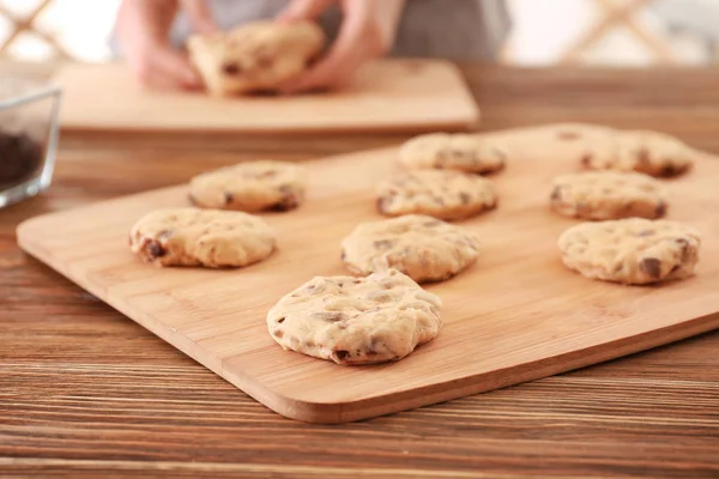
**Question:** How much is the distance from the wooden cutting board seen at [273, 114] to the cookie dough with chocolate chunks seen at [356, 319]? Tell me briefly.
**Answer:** Approximately 423 millimeters.

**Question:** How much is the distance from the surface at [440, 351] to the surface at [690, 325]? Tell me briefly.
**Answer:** Approximately 135 millimeters.

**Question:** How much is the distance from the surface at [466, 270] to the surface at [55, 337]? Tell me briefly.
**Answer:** Approximately 228 millimeters.

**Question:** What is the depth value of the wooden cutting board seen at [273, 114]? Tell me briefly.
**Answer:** Roughly 1148 millimeters.

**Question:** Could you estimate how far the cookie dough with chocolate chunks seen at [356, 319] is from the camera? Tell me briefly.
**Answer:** About 752 millimeters.

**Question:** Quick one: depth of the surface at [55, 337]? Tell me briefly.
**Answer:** Somewhere near 786 millimeters.

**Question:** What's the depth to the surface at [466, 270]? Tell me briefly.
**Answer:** 849 millimeters, roughly.

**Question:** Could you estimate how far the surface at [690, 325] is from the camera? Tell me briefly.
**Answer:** 786 millimeters, roughly.

